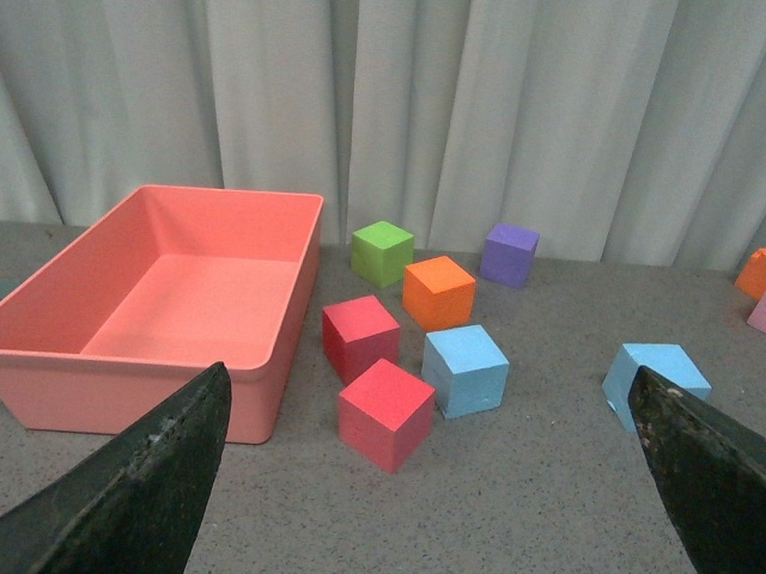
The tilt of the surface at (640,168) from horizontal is 88 deg.
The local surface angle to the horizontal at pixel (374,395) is 3 deg.
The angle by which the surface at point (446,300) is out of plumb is 1 deg.
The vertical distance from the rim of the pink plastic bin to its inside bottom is 9.9 centimeters.
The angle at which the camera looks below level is 32 deg.
